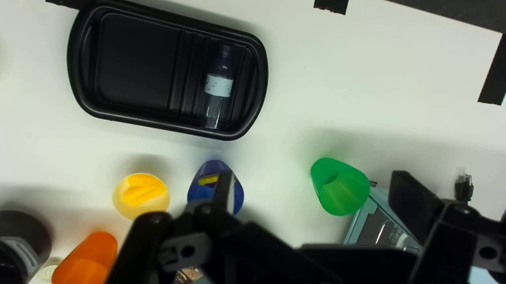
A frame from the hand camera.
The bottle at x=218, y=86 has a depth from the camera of 389mm.
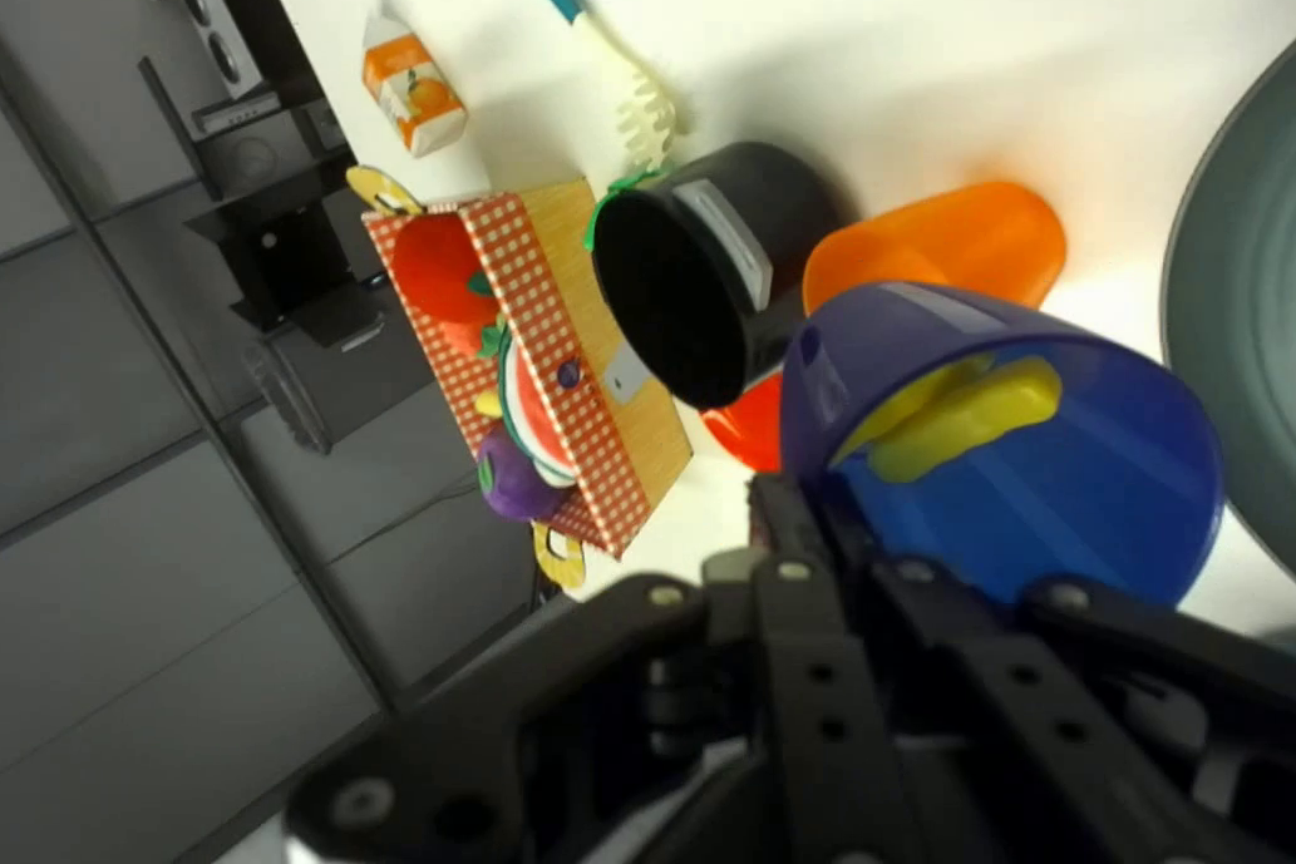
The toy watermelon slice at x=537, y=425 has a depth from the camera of 602mm.
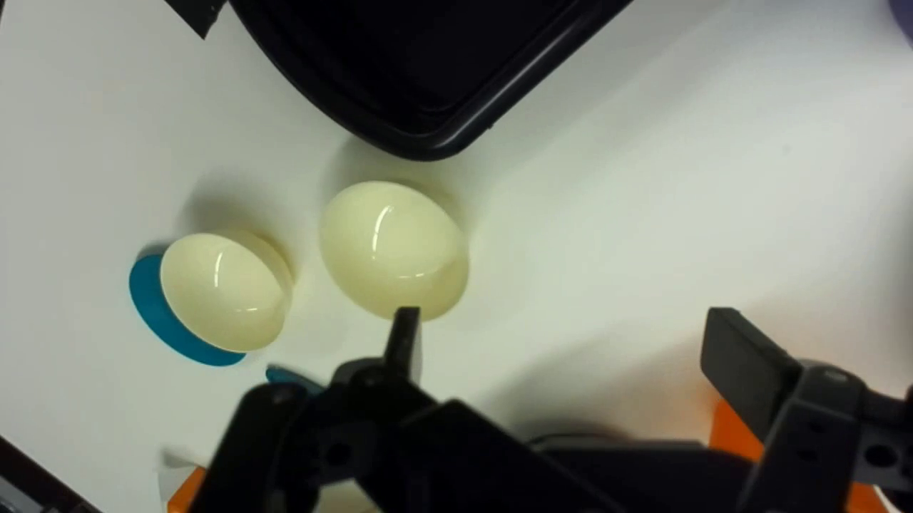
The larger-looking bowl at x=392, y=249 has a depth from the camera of 304mm.
